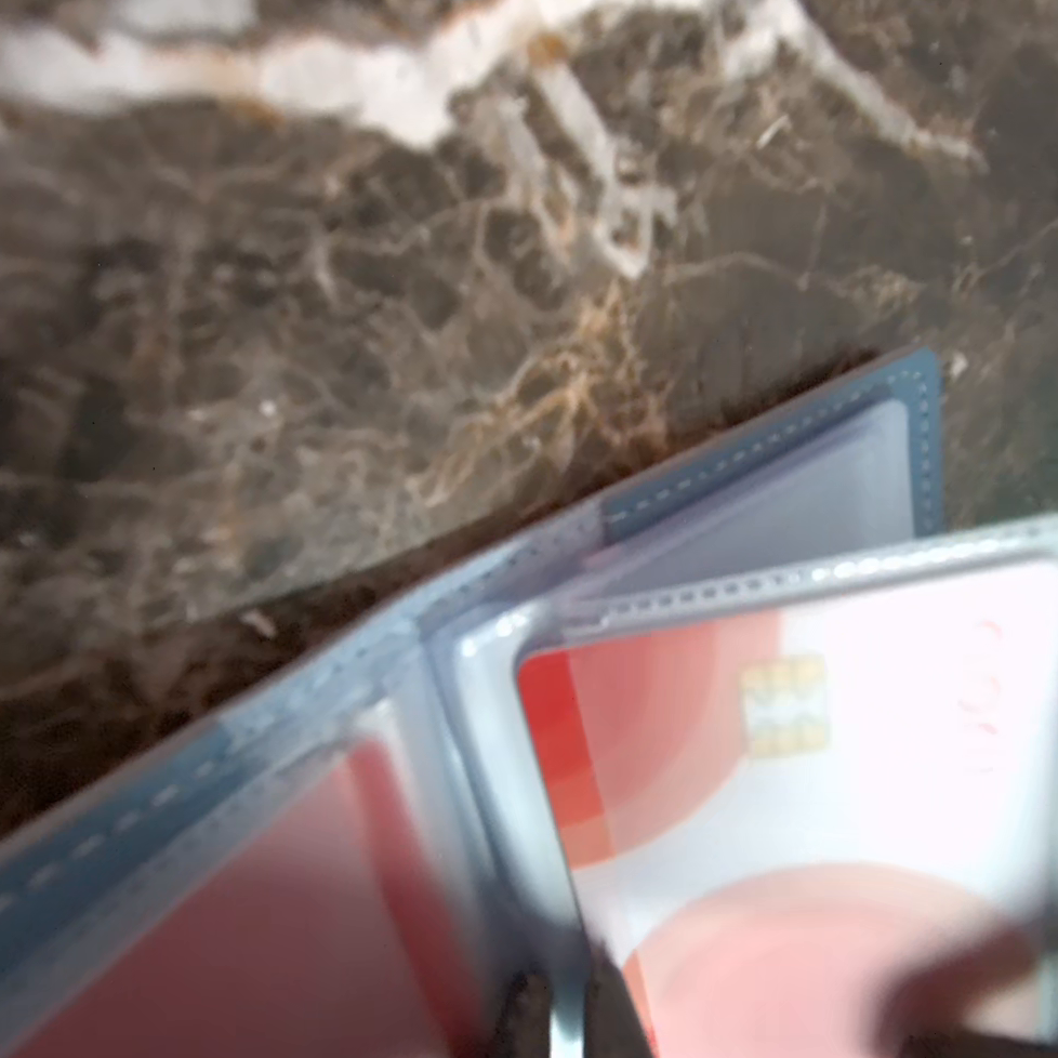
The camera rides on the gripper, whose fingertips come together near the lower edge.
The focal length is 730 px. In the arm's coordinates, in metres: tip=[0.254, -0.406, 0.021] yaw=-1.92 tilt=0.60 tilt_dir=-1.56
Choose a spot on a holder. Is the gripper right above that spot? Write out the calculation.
Holder: at (769, 468)
Where the gripper would land: (532, 981)
Error right in the image ≈ 0.029 m
Error up in the image ≈ 0.064 m
Image right, in the arm's axes = (cos(yaw), sin(yaw)) = (cos(-1.92), sin(-1.92)) = (-0.342, -0.940)
Image up, in the arm's axes = (-sin(yaw), cos(yaw)) = (0.940, -0.342)
Move = error right × image right + error up × image up = 0.029 × (-0.342, -0.940) + 0.064 × (0.940, -0.342) = (0.050, -0.049) m
Target = tip + move = (0.254, -0.406) + (0.050, -0.049) = (0.304, -0.455) m
Length of the move = √(0.050² + (-0.049)²) = 0.070 m
Lined up (within 0.02 m)? 0.070 ≥ 0.02, so no
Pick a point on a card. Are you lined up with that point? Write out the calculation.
Card: at (812, 793)
Where the gripper would land: (532, 981)
Error right in the image ≈ 0.021 m
Error up in the image ≈ 0.033 m
Image right, in the arm's axes = (cos(yaw), sin(yaw)) = (cos(-1.92), sin(-1.92)) = (-0.342, -0.940)
Image up, in the arm's axes = (-sin(yaw), cos(yaw)) = (0.940, -0.342)
Move = error right × image right + error up × image up = 0.021 × (-0.342, -0.940) + 0.033 × (0.940, -0.342) = (0.024, -0.031) m
Target = tip + move = (0.254, -0.406) + (0.024, -0.031) = (0.278, -0.437) m
Length of the move = √(0.024² + (-0.031)²) = 0.039 m
Lined up (within 0.02 m)? 0.039 ≥ 0.02, so no
